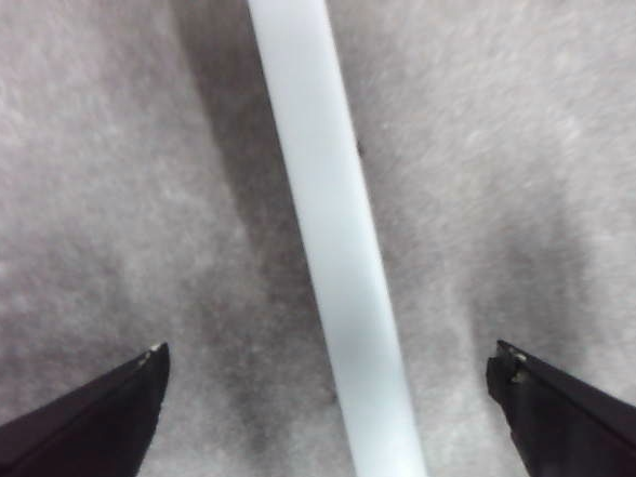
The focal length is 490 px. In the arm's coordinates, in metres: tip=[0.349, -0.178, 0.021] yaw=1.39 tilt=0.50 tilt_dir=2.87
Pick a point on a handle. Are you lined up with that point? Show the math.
Handle: at (340, 281)
Going straight down, the gripper lands at: (331, 359)
Offset right in the image ~ 0.002 m
Offset up in the image ~ 0.021 m
Image right, in the arm's axes = (cos(yaw), sin(yaw)) = (cos(1.39), sin(1.39)) = (0.180, 0.984)
Image up, in the arm's axes = (-sin(yaw), cos(yaw)) = (-0.984, 0.180)
Move = offset right * image right + offset up * image up = 0.002 * (0.180, 0.984) + 0.021 * (-0.984, 0.180) = (-0.020, 0.006) m
Target = tip + move = (0.349, -0.178) + (-0.020, 0.006) = (0.329, -0.172) m
Length of the move = sqrt((-0.020)**2 + 0.006**2) = 0.021 m
Lined up (within 0.02 m)? 0.021 >= 0.02, so no
